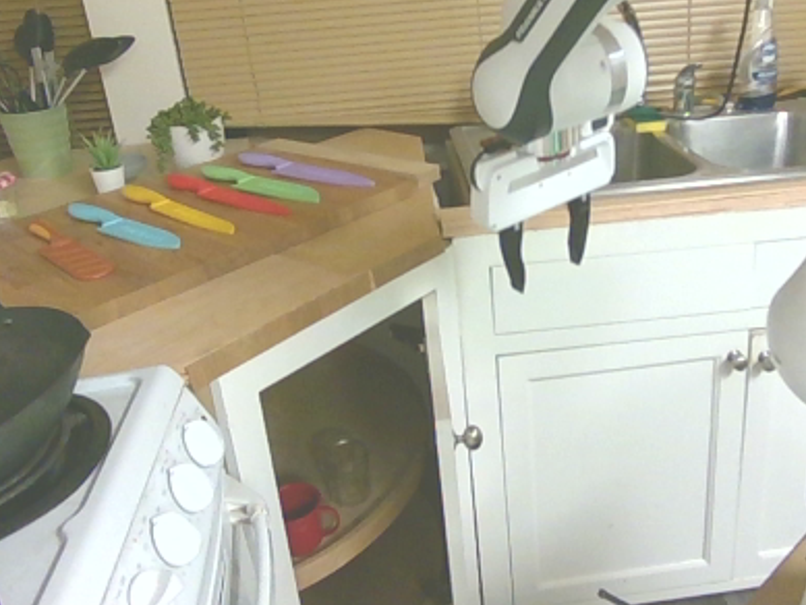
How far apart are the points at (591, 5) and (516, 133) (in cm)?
15.0
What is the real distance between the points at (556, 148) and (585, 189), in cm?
10.1
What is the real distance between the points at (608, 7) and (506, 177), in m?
0.272
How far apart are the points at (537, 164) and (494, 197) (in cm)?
6.6
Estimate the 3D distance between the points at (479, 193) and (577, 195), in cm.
14.0
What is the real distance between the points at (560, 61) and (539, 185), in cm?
24.1
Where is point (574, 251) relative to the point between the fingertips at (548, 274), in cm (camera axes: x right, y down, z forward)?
3.4, -2.8, 0.7
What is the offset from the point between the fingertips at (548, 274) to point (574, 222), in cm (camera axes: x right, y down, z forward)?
3.1, -6.3, -1.1
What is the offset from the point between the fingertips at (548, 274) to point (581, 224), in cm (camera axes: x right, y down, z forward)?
3.9, -6.1, -0.9
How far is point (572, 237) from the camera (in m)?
1.003
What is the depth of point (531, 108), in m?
0.729
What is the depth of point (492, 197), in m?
0.883
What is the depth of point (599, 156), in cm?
96.3
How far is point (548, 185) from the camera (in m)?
0.927
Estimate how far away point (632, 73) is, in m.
0.778
